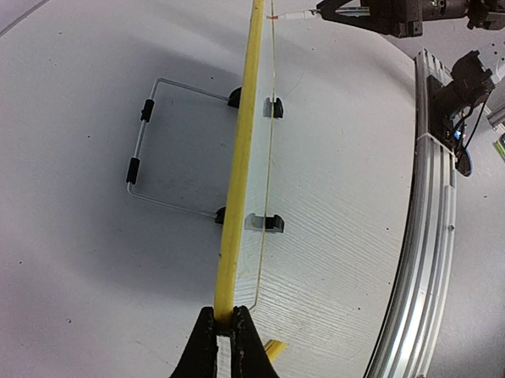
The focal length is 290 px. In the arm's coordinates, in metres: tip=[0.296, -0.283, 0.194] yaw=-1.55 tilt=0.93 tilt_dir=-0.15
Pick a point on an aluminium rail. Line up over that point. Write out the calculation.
Aluminium rail: pixel (425, 226)
Where the gripper would land: (184, 307)
Gap right in the image ≈ 0.349 m
Gap up in the image ≈ 0.093 m
Image right, in the arm's axes = (cos(yaw), sin(yaw)) = (cos(-1.55), sin(-1.55)) = (0.021, -1.000)
Image up, in the arm's axes = (-sin(yaw), cos(yaw)) = (1.000, 0.021)
Move = gap right × image right + gap up × image up = 0.349 × (0.021, -1.000) + 0.093 × (1.000, 0.021) = (0.100, -0.347) m
New position = tip + move = (0.296, -0.283) + (0.100, -0.347) = (0.396, -0.630) m
Distance to move = √(0.100² + (-0.347)²) = 0.361 m
Lined up to begin with (within 0.02 m)? 0.361 ≥ 0.02, so no
